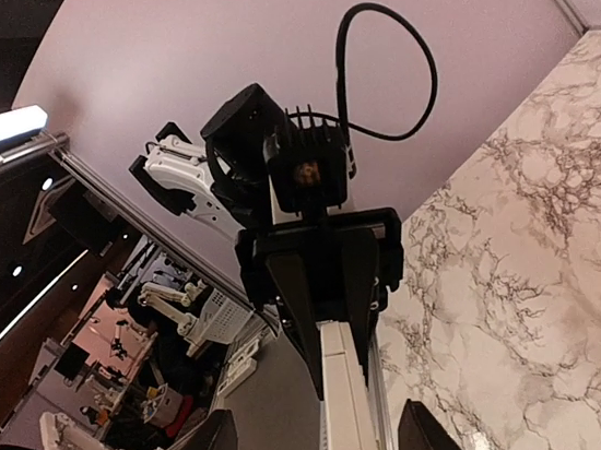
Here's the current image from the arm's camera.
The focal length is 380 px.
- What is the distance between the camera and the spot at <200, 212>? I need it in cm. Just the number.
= 55.0
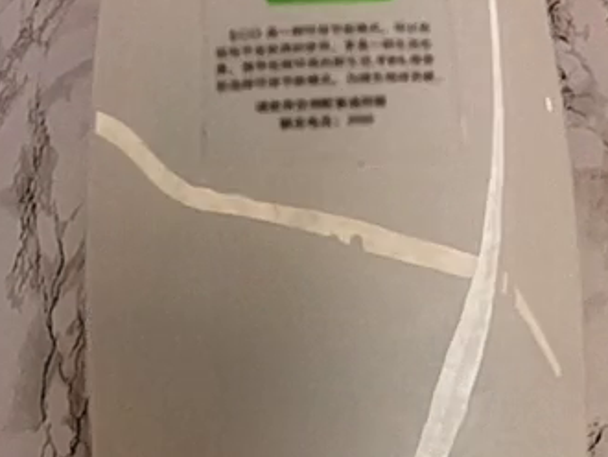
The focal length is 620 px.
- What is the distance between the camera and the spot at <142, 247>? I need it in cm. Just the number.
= 6.3
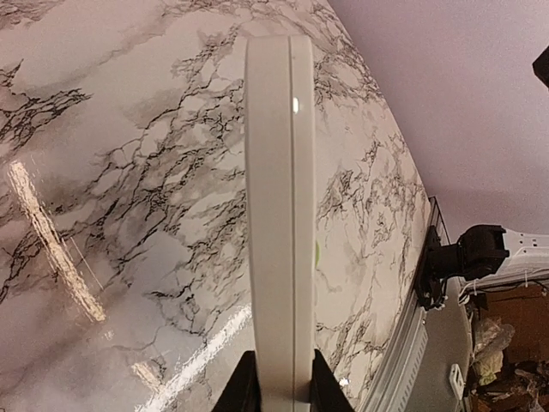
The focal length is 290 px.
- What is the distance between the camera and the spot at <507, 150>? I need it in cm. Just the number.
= 50.5
